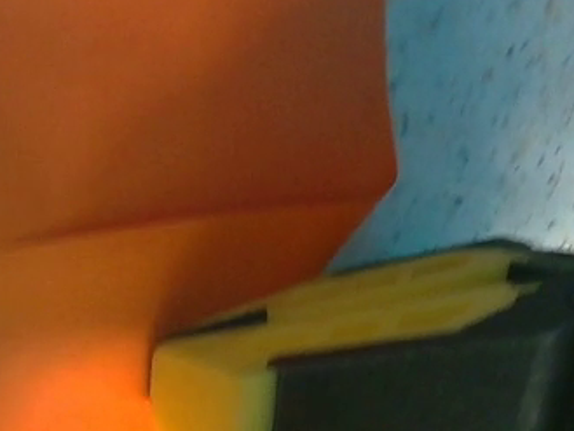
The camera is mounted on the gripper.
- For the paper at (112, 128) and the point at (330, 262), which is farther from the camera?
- The point at (330, 262) is farther.
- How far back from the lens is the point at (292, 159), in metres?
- Maybe 0.134 m.
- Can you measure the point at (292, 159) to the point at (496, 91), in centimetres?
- approx 6.2 cm
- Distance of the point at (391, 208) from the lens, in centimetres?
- It's 15.4 cm away.
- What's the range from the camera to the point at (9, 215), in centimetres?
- Depth: 10.3 cm.
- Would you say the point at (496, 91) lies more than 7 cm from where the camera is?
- Yes.
